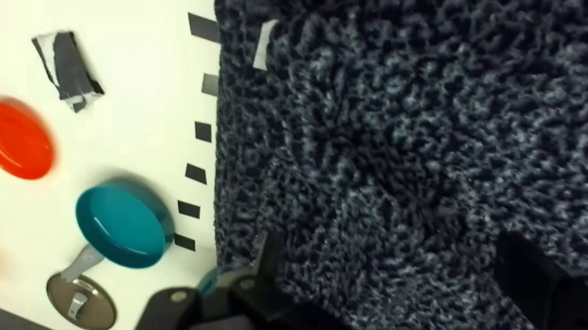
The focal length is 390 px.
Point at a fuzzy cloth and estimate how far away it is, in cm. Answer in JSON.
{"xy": [439, 125], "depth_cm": 23.1}
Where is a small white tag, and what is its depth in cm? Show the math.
Pixel: (260, 54)
Edge pixels: (259, 68), (270, 20)
Span in the image = sqrt((270 - 259)^2 + (68 - 20)^2) = 49 px
True span ≈ 2.7 cm
Distance from the camera = focal length * true span / span in the image = 390 * 2.7 / 49 = 21.5 cm
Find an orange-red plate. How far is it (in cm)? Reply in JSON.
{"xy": [10, 132], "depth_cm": 45.1}
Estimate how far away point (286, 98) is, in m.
0.243
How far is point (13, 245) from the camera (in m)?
0.570
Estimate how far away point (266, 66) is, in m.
0.235
